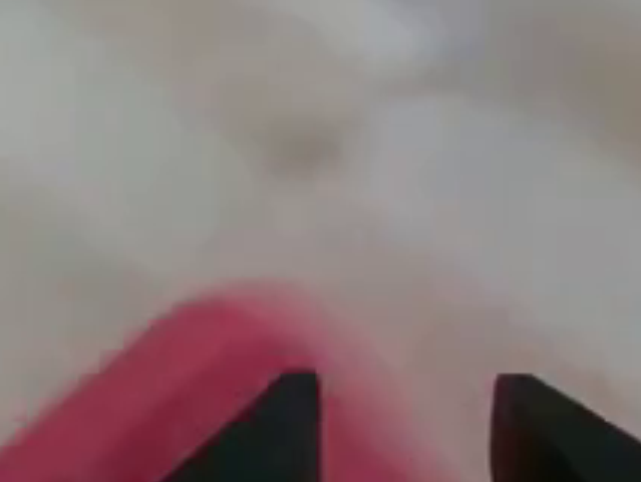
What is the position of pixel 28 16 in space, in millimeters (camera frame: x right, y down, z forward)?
(-75, -57, 251)

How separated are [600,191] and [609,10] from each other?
0.148 feet

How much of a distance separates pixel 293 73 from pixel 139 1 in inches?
1.71

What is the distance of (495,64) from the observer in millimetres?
246

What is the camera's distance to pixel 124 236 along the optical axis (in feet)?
0.813

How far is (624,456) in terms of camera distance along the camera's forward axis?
0.082 m

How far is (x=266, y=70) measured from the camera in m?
0.248

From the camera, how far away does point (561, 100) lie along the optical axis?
245 mm

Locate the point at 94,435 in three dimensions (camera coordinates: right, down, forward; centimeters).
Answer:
(-5.7, 4.9, 24.7)

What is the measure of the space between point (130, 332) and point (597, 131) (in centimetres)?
12.7

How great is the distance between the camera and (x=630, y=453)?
83 millimetres

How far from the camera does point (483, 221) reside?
24.4cm

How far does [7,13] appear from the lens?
0.251 meters

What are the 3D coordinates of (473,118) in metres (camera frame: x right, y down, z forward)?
(0.038, -0.030, 0.245)

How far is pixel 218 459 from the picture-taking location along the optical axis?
0.271 ft

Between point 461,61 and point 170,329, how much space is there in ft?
0.325

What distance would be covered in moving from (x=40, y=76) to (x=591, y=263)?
0.146m
